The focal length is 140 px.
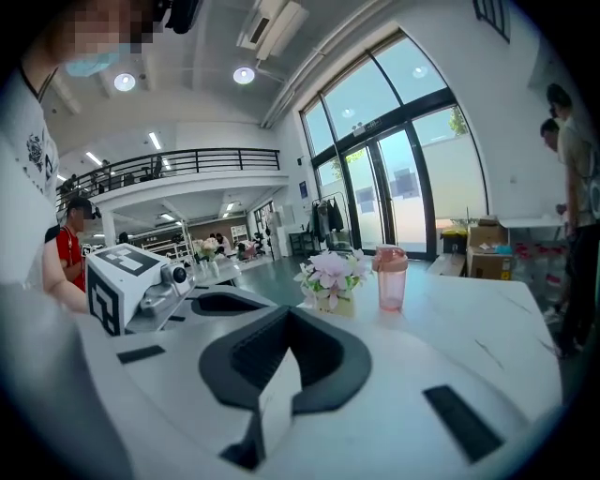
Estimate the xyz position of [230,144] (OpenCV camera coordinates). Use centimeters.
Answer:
(-184.2, -277.7, 351.4)

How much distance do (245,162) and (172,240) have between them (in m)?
2.958

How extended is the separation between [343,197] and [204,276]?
2.945m

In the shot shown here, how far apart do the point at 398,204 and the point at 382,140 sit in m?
1.243

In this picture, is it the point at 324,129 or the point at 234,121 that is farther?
the point at 234,121

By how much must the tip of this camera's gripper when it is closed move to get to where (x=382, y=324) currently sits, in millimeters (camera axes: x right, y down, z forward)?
(237, 166, 186)

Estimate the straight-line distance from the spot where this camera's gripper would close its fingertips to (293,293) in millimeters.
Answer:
2098

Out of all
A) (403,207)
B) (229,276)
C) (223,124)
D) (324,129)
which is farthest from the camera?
(223,124)

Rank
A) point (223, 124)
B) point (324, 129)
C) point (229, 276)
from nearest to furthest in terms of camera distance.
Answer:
point (229, 276) < point (324, 129) < point (223, 124)

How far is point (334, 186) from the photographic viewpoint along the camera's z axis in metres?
3.219

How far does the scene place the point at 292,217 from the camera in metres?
4.568

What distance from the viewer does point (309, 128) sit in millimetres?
3342

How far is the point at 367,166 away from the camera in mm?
2432

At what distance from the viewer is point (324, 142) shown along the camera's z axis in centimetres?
308.1

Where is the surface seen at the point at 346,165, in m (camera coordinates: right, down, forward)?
(1.178, -1.623, 2.799)

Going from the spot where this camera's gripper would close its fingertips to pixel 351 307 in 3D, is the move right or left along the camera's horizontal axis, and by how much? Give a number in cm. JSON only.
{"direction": "right", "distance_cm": 16.3}

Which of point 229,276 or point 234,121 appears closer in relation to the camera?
point 229,276

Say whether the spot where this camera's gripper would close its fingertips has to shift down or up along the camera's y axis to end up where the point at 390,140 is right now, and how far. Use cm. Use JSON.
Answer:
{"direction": "up", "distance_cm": 181.7}

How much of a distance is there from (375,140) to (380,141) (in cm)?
9.1

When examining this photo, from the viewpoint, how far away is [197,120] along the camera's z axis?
294.2 centimetres

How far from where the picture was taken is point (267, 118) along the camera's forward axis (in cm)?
366.6

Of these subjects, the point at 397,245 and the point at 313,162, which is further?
the point at 313,162

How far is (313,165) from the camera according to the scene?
3.519 m

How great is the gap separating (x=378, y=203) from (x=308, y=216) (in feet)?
6.108

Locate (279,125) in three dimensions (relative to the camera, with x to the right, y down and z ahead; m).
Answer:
(-0.422, -3.716, 3.869)

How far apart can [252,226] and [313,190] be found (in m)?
3.592

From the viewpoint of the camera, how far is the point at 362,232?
114.28 inches
